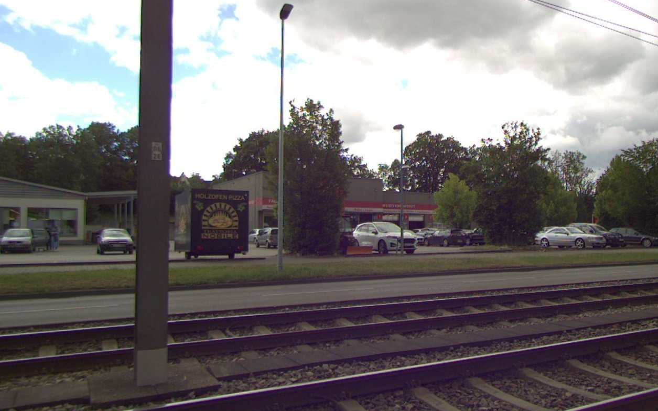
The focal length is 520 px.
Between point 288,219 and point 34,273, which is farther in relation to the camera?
point 288,219

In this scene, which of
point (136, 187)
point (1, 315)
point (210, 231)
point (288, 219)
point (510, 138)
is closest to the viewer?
point (136, 187)

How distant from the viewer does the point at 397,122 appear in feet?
79.7

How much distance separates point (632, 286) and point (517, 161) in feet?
69.9

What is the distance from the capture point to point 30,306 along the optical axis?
9944mm

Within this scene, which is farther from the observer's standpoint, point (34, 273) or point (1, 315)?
point (34, 273)

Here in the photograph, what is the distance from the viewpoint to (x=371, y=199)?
69.9 metres

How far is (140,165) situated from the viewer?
4589 mm

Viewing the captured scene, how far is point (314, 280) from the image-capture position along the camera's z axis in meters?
15.2

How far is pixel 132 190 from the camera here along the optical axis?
4.67m

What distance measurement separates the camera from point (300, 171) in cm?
2333

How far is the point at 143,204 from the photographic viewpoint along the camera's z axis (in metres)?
4.58

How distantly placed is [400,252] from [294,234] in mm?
4969

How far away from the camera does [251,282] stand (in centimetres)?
1506

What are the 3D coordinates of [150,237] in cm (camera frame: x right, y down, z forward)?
(-153, 27, 460)

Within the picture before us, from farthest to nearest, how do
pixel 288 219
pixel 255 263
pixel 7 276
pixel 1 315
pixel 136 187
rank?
pixel 288 219
pixel 255 263
pixel 7 276
pixel 1 315
pixel 136 187

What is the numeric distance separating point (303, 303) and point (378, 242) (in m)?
17.4

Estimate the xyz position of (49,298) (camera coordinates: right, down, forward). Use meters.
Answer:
(-5.98, 1.92, 11.62)

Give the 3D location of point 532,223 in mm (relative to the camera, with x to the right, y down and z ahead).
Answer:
(11919, 1001, 29298)

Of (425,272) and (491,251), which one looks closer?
(425,272)

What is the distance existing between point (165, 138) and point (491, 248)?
81.5ft

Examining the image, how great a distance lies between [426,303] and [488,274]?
716cm

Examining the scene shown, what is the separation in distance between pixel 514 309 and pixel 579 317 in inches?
42.0
